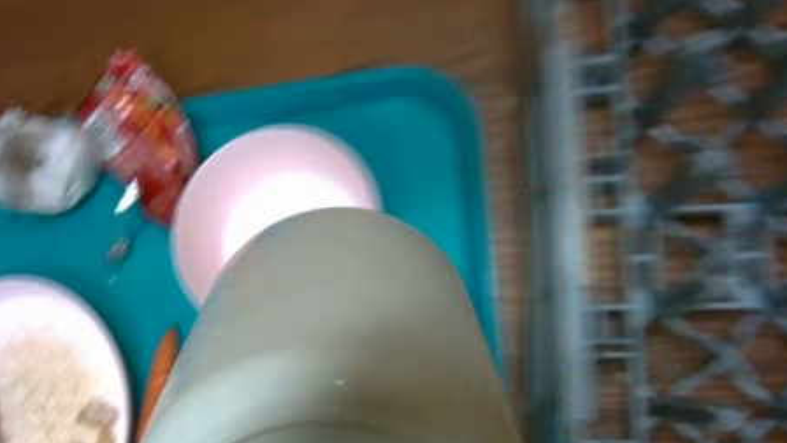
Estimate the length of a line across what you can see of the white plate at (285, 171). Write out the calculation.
Actual span ≈ 11.6 cm
Edges: (172, 246), (351, 149)
Apparent span = √((351 − 172)² + (246 − 149)²) = 204 px
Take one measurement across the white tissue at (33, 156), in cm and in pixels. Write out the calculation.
Actual span ≈ 6.3 cm
Edges: (23, 210), (42, 117)
Apparent span = √((42 − 23)² + (210 − 117)²) = 95 px
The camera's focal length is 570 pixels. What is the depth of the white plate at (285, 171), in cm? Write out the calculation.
Distance = focal length × actual span / apparent span = 570 × 11.6 / 204 = 32.4 cm
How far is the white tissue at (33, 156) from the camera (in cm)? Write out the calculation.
Distance = focal length × actual span / apparent span = 570 × 6.3 / 95 = 37.8 cm
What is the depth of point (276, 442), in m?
0.073
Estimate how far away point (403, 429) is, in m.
0.072
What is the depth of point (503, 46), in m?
0.353
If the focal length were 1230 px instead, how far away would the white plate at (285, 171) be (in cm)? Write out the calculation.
Distance = focal length × actual span / apparent span = 1230 × 11.6 / 204 = 69.9 cm
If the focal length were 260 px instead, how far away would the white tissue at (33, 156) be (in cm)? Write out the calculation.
Distance = focal length × actual span / apparent span = 260 × 6.3 / 95 = 17.2 cm
